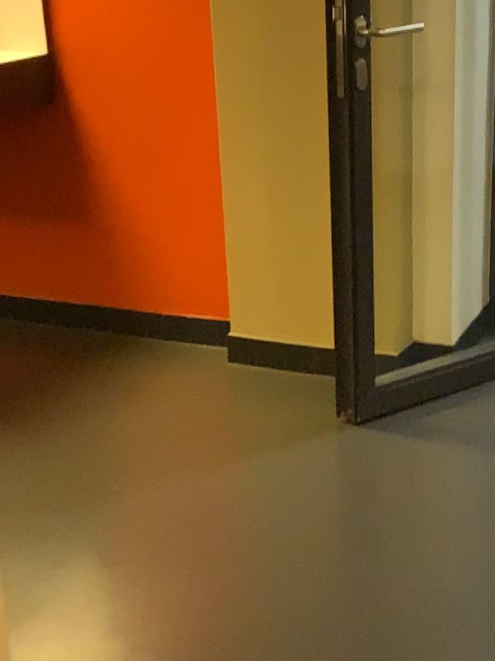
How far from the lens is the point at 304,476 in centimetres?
303

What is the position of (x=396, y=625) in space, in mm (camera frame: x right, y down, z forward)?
(295, 587, 2390)

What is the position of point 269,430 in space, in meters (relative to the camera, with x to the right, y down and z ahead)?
(0.06, 0.27, 3.30)

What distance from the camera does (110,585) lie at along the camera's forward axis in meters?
2.59

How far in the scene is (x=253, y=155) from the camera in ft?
11.7

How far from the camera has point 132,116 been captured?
3.80m

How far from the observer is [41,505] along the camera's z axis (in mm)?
2953

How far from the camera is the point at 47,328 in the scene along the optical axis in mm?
4120

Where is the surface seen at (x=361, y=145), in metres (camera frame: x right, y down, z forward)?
(0.29, -0.47, 3.07)

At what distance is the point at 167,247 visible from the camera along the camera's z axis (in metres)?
3.91

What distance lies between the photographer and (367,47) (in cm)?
303

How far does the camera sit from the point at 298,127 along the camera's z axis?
11.2 feet
